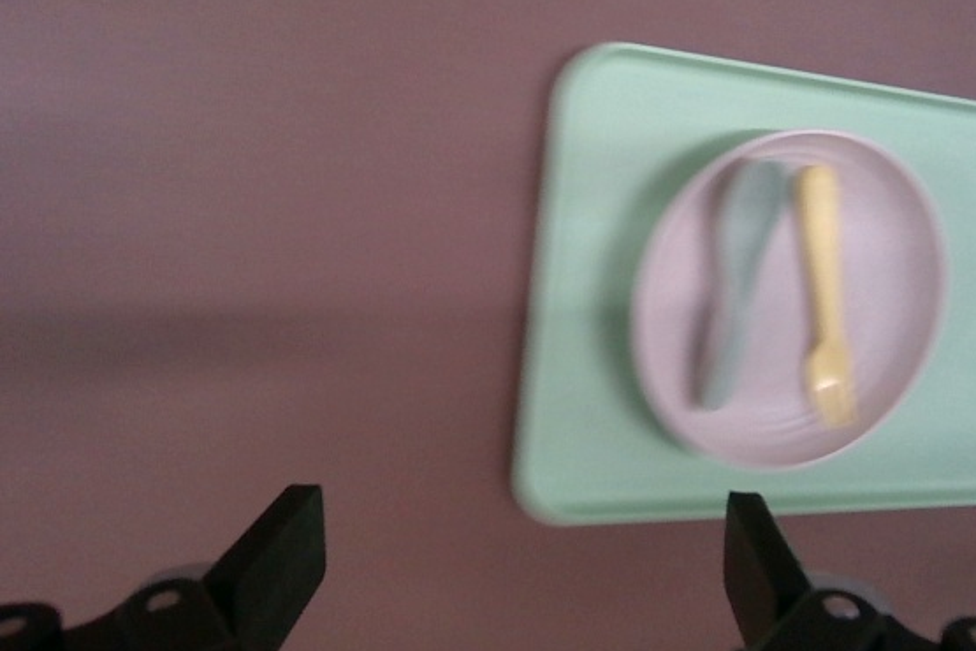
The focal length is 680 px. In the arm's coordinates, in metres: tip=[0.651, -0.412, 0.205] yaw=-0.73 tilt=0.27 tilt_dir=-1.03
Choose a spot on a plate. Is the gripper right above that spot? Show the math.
Plate: pixel (887, 282)
Spot straight below the gripper: (448, 330)
Offset right in the image ≈ 0.262 m
Offset up in the image ≈ 0.010 m
Image right, in the arm's axes = (cos(yaw), sin(yaw)) = (cos(-0.73), sin(-0.73)) = (0.745, -0.667)
Image up, in the arm's axes = (-sin(yaw), cos(yaw)) = (0.667, 0.745)
Move = offset right × image right + offset up × image up = 0.262 × (0.745, -0.667) + 0.010 × (0.667, 0.745) = (0.202, -0.167) m
Target = tip + move = (0.651, -0.412) + (0.202, -0.167) = (0.853, -0.579) m
Distance to move = √(0.202² + (-0.167)²) = 0.262 m
Lined up (within 0.02 m)? 0.262 ≥ 0.02, so no
